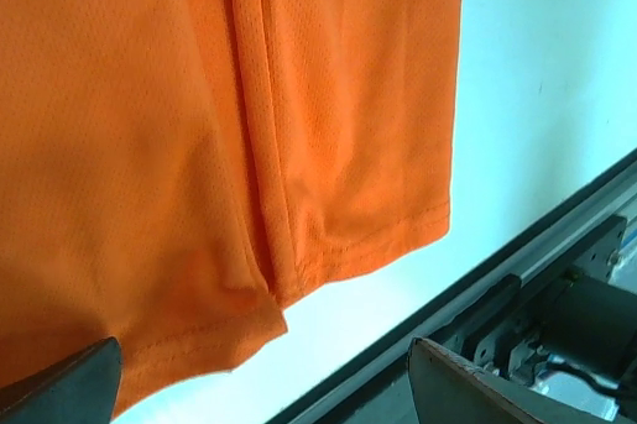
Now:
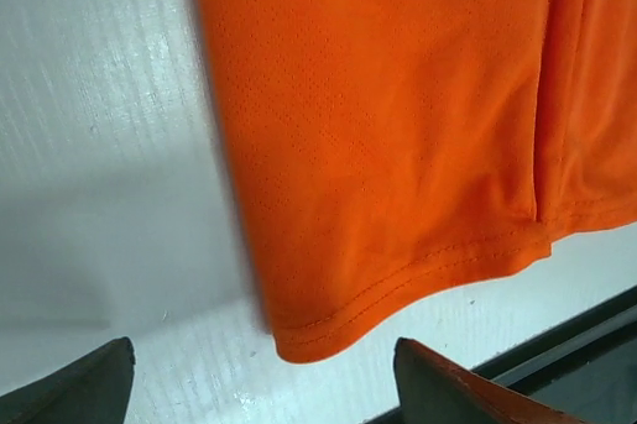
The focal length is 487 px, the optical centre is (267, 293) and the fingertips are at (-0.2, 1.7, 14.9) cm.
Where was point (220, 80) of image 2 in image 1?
out of view
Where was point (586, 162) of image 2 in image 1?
[330, 205]
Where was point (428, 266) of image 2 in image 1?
[137, 366]
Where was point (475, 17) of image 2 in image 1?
[97, 74]
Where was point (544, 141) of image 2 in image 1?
[264, 196]
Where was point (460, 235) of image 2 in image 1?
[171, 326]
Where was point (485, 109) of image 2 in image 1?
[161, 178]
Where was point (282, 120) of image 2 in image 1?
out of view
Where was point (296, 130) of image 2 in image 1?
out of view
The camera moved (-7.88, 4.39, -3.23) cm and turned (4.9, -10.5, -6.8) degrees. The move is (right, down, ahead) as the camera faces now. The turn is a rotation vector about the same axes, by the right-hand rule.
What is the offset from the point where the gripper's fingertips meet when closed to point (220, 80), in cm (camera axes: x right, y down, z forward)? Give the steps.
Same point in image 1: out of view, so can't triangulate
Estimated depth: about 13.1 cm
Right of the camera = (x - centre x) * depth / focal length = (220 - 267) * 13.1 / 487 = -1.3 cm
Down from the camera = (y - centre y) * depth / focal length = (80 - 293) * 13.1 / 487 = -5.7 cm
From the fingertips = (right, down, depth) - fingertips = (-1.3, -5.7, 13.1) - (-0.2, 1.7, 14.9) = (-1.1, -7.4, -1.8) cm
Between the fingers? no
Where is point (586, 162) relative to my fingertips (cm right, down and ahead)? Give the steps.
Same point in image 1: (330, 205)
Lens distortion: small
With the camera's turn undone = (330, 205) rotated by (-4.9, 10.5, 6.8) degrees = (431, 258)
Parallax in x = 431 - 586 = -155 px
Pixels from centre = 431 - 267 = 164 px
Depth = (focal length * move right - pixels from centre * move ahead) / parallax = (487 * (-7.88) - 164 * (-3.23)) / (-155) = (-3837.56 - (-529.72)) / (-155) = -3307.84 / (-155) = 21.3 cm
Right of the camera: about 14.1 cm
Down from the camera: about -5.8 cm
From the fingertips = (right, down, depth) - fingertips = (14.1, -5.8, 21.3) - (-0.2, 1.7, 14.9) = (14.3, -7.5, 6.4) cm
Between the fingers? no
